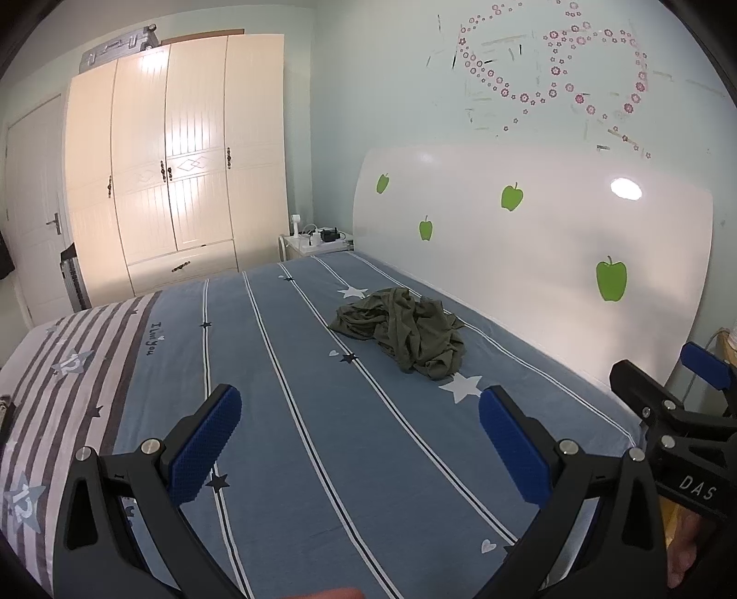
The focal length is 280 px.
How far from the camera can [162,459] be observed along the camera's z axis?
58 millimetres

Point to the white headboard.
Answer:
(529,258)

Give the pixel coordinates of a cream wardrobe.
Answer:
[174,166]

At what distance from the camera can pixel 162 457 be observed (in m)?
0.058

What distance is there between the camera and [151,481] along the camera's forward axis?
0.047m

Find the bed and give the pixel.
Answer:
(285,415)

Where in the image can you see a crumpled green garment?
(405, 330)

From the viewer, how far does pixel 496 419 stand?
94 mm

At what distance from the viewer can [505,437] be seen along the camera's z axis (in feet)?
0.281

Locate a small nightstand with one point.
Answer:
(299, 247)
